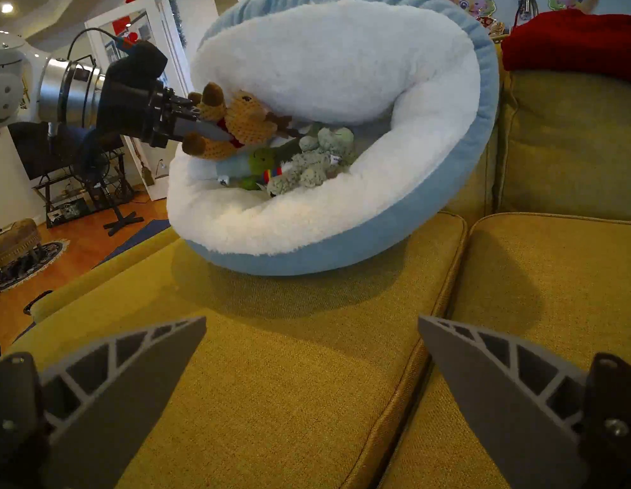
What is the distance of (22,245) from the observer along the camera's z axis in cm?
247.8

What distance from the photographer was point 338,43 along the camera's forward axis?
11.42 inches

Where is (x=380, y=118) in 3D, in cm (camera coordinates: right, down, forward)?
(8.3, -16.1, 38.1)

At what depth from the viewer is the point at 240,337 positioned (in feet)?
1.102

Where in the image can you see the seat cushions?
[428, 364]

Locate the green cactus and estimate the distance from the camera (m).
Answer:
(261, 160), 0.459 m

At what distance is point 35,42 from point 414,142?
529.9 centimetres

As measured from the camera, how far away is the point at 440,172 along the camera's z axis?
28.2 centimetres

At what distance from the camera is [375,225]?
0.294m

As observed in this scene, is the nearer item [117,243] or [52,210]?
[117,243]

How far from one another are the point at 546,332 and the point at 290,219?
0.867 ft

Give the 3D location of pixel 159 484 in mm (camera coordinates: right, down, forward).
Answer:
(-121, 188, 208)

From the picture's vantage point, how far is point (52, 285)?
216.9 cm

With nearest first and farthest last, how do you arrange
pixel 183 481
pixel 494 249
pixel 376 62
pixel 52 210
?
pixel 183 481
pixel 376 62
pixel 494 249
pixel 52 210

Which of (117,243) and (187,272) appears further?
(117,243)

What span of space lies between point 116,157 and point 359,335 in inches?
173.22

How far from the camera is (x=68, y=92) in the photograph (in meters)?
0.279

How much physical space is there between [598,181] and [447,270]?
28.3 centimetres

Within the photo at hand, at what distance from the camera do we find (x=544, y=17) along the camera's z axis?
19.91 inches
